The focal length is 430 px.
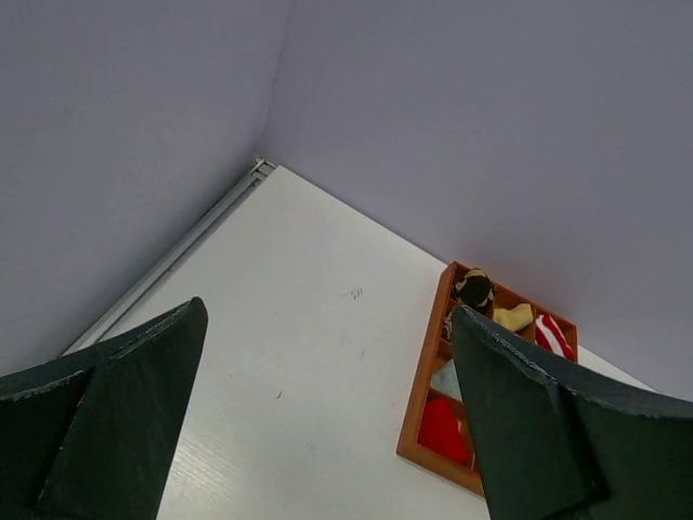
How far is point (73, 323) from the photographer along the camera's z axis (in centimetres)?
52.7

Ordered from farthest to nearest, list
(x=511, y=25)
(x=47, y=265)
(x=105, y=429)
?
1. (x=511, y=25)
2. (x=47, y=265)
3. (x=105, y=429)

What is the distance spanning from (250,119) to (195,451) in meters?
0.51

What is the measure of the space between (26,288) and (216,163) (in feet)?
1.11

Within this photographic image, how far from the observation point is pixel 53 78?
1.031 ft

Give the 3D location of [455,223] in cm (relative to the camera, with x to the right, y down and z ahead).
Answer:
(19.7, -7.0, 75.5)

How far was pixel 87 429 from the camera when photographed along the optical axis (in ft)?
0.27

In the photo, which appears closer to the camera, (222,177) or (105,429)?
(105,429)

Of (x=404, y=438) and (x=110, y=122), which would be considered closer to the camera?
(x=110, y=122)

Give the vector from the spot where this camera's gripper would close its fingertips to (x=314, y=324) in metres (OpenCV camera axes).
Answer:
(-0.040, 0.076, 0.498)

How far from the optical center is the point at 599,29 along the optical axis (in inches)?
19.31

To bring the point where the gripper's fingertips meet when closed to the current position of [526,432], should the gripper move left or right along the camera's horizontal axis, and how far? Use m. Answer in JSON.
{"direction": "right", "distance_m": 0.044}

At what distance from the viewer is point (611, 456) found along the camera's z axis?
60mm

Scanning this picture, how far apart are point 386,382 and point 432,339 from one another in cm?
10.3

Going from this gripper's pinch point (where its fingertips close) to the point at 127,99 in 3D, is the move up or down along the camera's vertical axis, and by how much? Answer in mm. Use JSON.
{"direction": "up", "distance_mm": 173}

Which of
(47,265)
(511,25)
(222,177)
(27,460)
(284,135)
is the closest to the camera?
(27,460)

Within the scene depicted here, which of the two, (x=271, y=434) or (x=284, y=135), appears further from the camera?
(x=284, y=135)

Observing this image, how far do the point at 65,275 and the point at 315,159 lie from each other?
0.46 meters

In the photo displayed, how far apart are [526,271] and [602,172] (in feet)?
0.73

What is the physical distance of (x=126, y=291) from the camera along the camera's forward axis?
0.61 metres

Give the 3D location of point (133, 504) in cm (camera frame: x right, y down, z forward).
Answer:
(-5.0, 5.8, 10.0)

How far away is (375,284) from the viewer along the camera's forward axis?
28.80 inches

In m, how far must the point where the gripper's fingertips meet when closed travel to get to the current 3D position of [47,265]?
0.40

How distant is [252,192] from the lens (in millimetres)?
774

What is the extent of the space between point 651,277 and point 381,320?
436mm

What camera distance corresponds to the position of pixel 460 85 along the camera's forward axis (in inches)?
23.45

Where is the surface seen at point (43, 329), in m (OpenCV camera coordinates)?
(-0.343, 0.076, 0.477)
